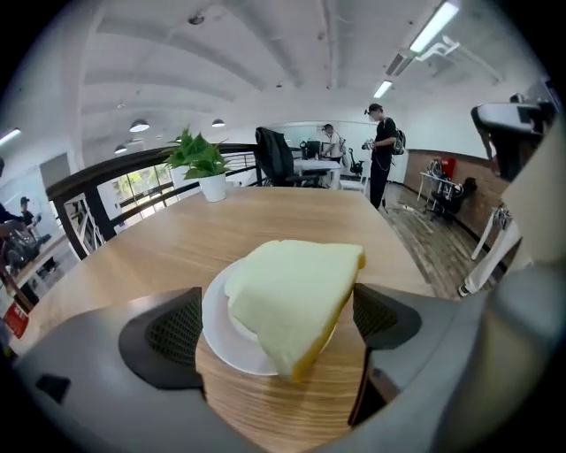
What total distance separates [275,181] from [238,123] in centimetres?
599.8

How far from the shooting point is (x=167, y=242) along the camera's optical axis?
0.25m

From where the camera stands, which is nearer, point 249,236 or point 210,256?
point 210,256

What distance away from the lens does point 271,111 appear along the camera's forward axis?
177.77 inches

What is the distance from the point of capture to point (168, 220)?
1.180 ft

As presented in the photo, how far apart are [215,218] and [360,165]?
5.14 meters

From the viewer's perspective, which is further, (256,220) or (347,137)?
(347,137)

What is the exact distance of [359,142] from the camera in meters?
4.04

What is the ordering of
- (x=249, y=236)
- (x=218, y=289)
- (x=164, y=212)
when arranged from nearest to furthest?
(x=218, y=289) → (x=249, y=236) → (x=164, y=212)

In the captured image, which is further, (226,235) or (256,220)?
(256,220)

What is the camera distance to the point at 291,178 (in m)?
0.98

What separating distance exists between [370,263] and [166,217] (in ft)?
1.93

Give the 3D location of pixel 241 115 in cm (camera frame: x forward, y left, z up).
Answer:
(483.5, 176.8, 483.0)

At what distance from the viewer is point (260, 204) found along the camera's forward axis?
1.405 feet

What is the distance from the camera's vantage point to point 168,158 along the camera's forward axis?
0.35m

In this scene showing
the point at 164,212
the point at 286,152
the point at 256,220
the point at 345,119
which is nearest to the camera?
the point at 256,220

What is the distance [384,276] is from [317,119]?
19.160 ft

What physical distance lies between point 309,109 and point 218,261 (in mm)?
5976

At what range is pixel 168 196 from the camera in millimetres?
590

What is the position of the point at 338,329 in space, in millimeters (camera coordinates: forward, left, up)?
(112, -59, -110)

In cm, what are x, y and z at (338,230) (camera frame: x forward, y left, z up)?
(27.6, -12.2, -1.4)

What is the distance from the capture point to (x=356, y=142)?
407.0cm

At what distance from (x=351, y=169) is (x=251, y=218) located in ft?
16.60
